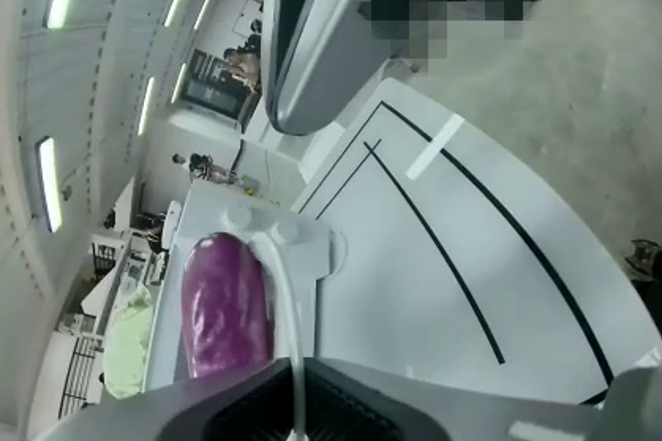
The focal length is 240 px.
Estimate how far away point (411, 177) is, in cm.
30.0
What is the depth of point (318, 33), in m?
0.061
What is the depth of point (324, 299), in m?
0.407
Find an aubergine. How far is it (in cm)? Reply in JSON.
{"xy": [221, 305], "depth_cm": 11.6}
